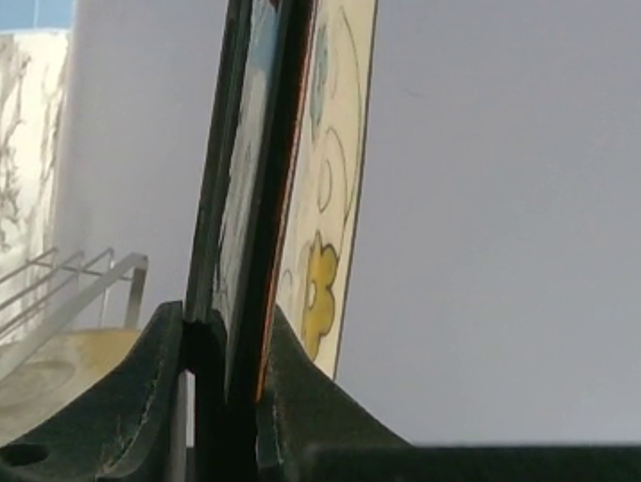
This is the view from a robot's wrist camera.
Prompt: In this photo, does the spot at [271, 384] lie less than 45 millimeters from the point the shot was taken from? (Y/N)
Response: N.

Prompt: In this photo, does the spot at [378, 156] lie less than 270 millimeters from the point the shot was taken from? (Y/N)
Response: N.

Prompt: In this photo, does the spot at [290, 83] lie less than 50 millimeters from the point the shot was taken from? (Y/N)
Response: N.

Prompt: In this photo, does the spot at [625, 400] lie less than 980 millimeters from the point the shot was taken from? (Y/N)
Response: Y.

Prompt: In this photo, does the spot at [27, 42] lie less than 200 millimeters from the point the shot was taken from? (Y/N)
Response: N.

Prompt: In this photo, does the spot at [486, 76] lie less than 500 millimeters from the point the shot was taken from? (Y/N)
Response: N.

